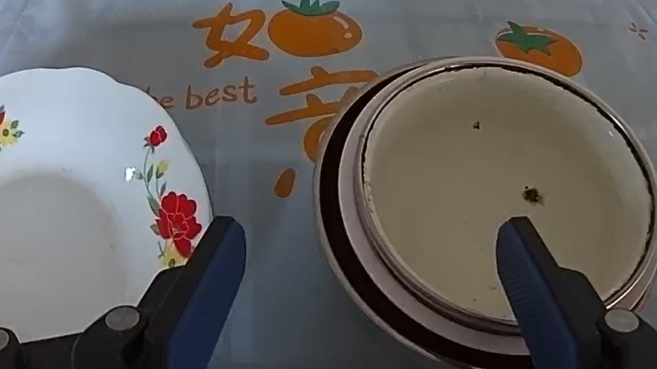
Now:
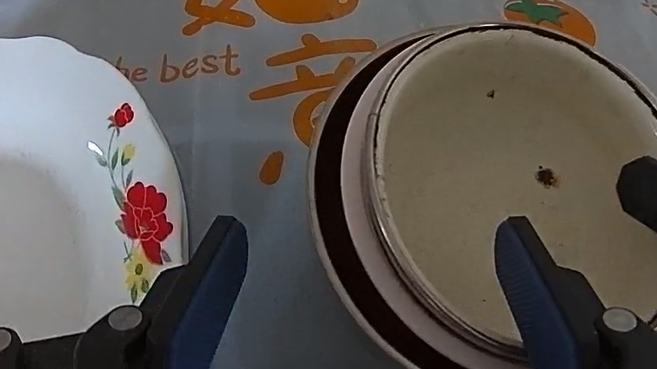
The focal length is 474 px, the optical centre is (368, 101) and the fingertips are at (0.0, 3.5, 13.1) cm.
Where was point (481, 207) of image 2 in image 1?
[472, 221]
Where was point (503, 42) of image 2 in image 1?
[477, 79]
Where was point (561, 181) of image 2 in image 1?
[544, 198]
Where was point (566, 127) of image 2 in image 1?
[545, 151]
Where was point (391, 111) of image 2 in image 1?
[379, 136]
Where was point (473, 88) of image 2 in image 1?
[456, 118]
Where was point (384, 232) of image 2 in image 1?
[376, 238]
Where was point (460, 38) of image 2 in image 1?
[437, 77]
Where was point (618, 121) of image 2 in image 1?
[589, 146]
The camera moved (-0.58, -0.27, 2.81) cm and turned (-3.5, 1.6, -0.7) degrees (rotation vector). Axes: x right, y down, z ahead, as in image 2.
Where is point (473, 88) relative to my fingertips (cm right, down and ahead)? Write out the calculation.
Same point in image 1: (456, 118)
Lens distortion: small
Without the rotation = (456, 118) rotated by (3.5, -1.6, 0.7) degrees = (442, 90)
Shift in x = 442 - 473 = -31 px
Pixels from centre = 442 - 368 = 74 px
Depth = (focal length * move right - pixels from centre * move ahead) / shift = (474 * (-0.58) - 74 * 2.81) / (-31) = (-274.92 - 207.94) / (-31) = -482.86 / (-31) = 15.6 cm
Right of the camera = (x - centre x) * depth / focal length = (473 - 368) * 15.6 / 474 = 3.5 cm
Down from the camera = (y - centre y) * depth / focal length = (88 - 101) * 15.6 / 474 = -0.4 cm
From the fingertips = (right, down, depth) - fingertips = (3.5, -0.4, 15.6) - (0.0, 3.5, 13.1) = (3.5, -3.9, 2.5) cm
Between the fingers? no
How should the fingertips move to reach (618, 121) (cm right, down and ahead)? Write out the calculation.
Same point in image 1: (589, 146)
Lens distortion: too large to triangulate
Depth ~ 15.0 cm
Right of the camera ~ 8.8 cm
Down from the camera ~ 0.7 cm
From the fingertips = (right, down, depth) - fingertips = (8.8, 0.7, 15.0) - (0.0, 3.5, 13.1) = (8.8, -2.8, 1.9) cm
Between the fingers? no
